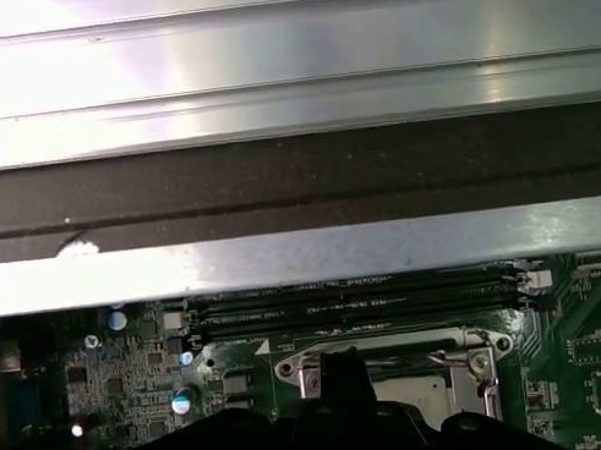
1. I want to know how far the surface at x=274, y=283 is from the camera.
2.4 in
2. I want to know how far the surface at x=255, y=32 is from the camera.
9.2 in
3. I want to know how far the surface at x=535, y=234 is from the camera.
2.4 in
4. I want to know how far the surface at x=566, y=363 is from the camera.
8.1 in
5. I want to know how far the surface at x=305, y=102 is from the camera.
9.1 in
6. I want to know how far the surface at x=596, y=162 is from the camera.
2.3 in
